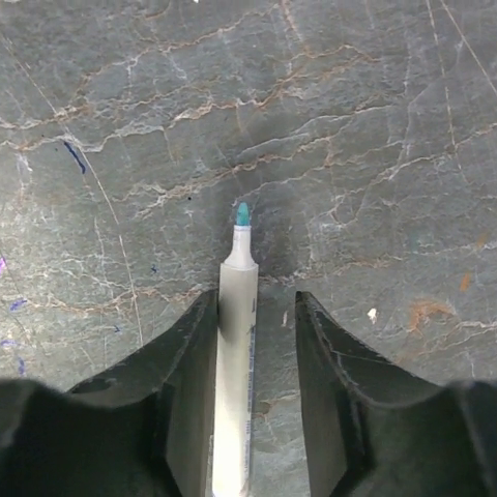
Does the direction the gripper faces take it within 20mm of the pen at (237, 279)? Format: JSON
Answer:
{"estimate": true}
